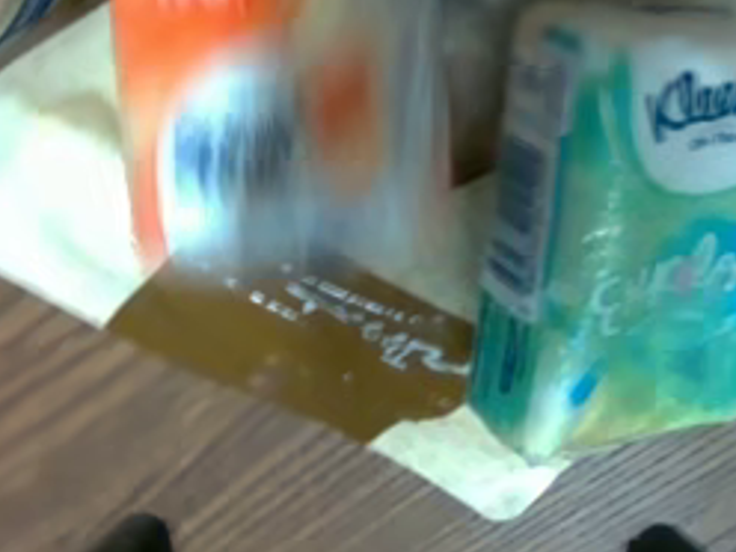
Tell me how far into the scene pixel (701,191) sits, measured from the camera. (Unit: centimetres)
14.5 cm
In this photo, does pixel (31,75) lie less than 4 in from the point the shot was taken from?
no
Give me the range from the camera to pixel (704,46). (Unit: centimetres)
14.0 cm
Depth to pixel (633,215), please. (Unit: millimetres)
145 mm
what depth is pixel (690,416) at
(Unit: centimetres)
16.6 cm
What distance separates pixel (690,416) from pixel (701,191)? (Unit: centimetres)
4.3 cm
